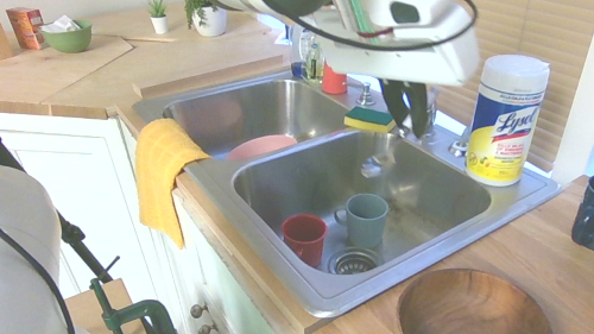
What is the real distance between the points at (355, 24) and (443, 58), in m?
0.100
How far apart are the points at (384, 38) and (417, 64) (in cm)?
4.8
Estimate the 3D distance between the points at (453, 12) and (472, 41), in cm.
3.9
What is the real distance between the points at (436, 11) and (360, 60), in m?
0.141
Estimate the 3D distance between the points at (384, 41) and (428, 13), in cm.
9.0
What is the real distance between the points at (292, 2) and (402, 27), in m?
0.134
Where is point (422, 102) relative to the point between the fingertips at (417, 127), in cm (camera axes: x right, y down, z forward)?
-0.1, -2.5, -3.9
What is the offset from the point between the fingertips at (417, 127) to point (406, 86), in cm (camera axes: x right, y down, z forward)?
-2.5, -3.9, -6.4
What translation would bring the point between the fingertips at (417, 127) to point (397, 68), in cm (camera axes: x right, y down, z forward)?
-3.9, -5.4, -8.7
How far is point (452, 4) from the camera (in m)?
0.468
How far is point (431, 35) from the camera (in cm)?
47.8
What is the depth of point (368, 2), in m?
0.470
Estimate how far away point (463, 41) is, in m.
0.475
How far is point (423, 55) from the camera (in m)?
0.505
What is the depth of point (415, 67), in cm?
52.5
